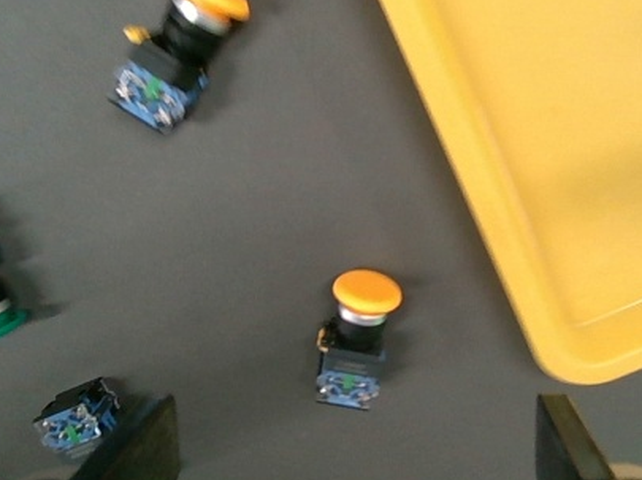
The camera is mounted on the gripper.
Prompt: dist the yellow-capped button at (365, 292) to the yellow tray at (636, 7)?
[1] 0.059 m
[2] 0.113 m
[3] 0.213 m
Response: 3

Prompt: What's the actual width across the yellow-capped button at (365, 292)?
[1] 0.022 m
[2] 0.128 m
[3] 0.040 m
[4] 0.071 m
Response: 3

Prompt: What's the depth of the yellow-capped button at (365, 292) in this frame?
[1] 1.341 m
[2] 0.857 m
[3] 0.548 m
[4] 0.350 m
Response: 4

